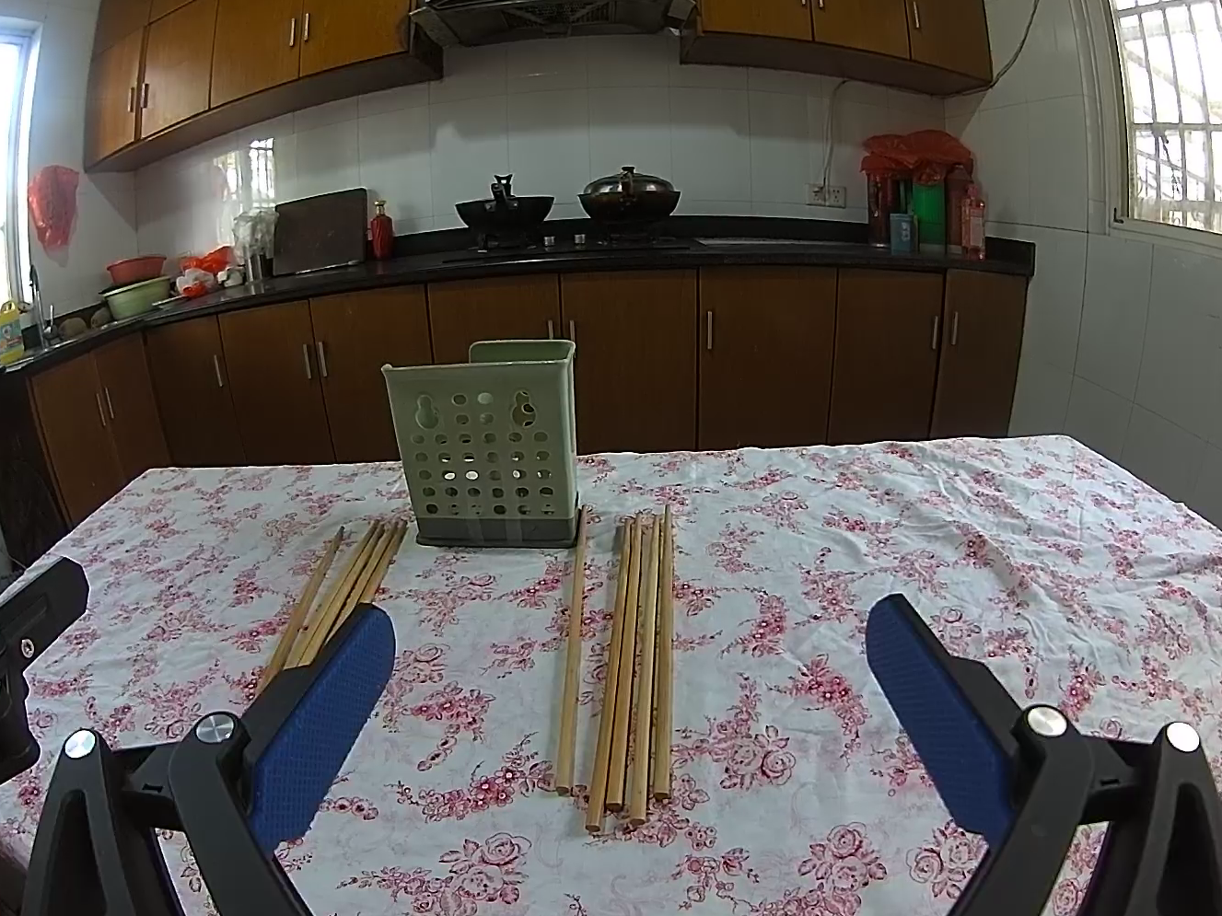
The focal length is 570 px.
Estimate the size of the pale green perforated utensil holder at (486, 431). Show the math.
Actual size ≈ 15.6 cm
Edge pixels: (478, 343), (481, 545)
Apparent size = √((481 − 478)² + (545 − 343)²) = 202 px
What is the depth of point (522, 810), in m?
0.21
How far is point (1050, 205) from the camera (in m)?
1.37
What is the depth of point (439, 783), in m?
0.22
